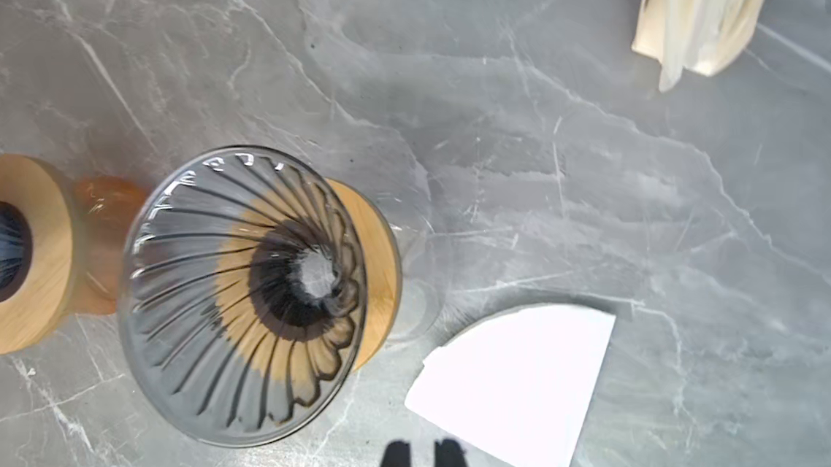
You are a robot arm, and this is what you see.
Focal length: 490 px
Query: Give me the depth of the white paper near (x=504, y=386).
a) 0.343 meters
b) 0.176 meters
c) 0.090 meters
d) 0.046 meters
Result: a) 0.343 meters
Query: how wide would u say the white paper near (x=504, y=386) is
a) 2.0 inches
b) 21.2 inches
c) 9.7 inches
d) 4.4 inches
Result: d) 4.4 inches
